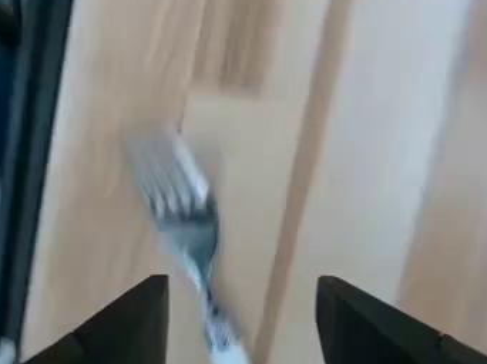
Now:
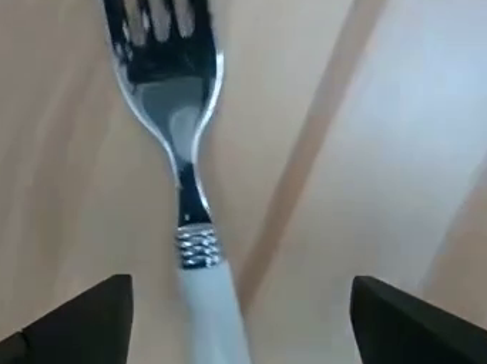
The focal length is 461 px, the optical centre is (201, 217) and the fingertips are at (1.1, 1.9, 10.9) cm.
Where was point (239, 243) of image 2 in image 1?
[249, 332]
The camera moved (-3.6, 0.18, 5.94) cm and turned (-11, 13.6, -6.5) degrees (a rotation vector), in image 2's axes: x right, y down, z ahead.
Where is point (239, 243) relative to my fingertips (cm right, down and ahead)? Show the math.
In image 1: (249, 332)
Lens distortion: small
Corrected for the turn = (249, 332) rotated by (11, -13.6, 6.5) degrees = (131, 240)
Parallax in x = 131 - 239 = -108 px
Pixels from centre = 131 - 201 = -70 px
Depth = (focal length * move right - pixels from centre * move ahead) / parallax = (461 * (-3.6) - (-70) * 5.94) / (-108) = (-1659.6 - (-415.8)) / (-108) = -1243.8 / (-108) = 11.5 cm
Right of the camera = (x - centre x) * depth / focal length = (239 - 201) * 11.5 / 461 = 0.9 cm
Down from the camera = (y - centre y) * depth / focal length = (243 - 217) * 11.5 / 461 = 0.6 cm
From the fingertips = (right, down, depth) - fingertips = (0.9, 0.6, 11.5) - (1.1, 1.9, 10.9) = (-0.2, -1.3, 0.6) cm
Would the fingertips close on that exact spot? maybe
